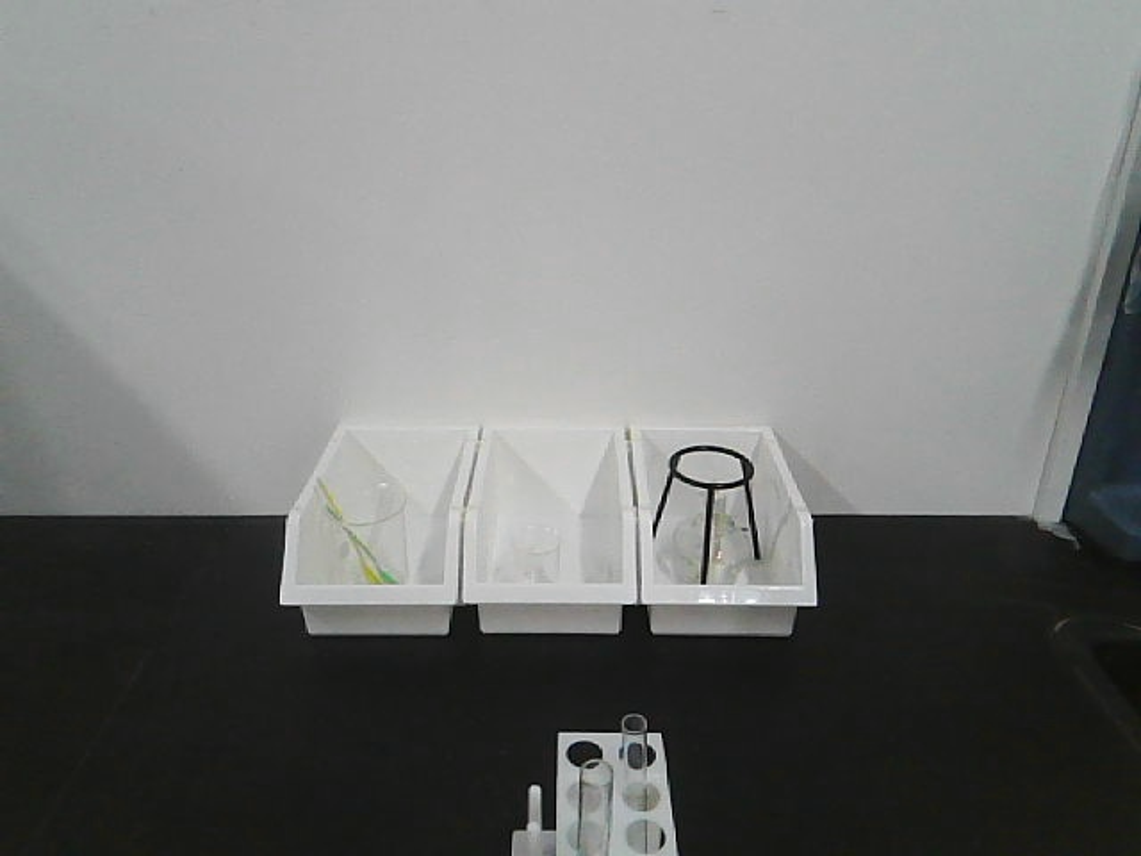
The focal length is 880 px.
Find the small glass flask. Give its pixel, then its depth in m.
(535, 560), 0.897 m
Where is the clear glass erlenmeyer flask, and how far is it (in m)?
(712, 546), 0.872 m
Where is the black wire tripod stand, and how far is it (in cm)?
(676, 477), 95.4 cm
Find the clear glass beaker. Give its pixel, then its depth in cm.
(378, 509), 97.1 cm
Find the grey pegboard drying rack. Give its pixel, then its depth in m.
(1104, 509), 0.924 m
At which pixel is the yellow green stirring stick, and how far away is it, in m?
(369, 562), 0.863 m
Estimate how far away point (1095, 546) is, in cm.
92.0
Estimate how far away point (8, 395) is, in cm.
93.9
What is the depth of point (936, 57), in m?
0.808
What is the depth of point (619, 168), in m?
0.842
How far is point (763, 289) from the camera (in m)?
0.891
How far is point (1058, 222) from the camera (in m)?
0.870
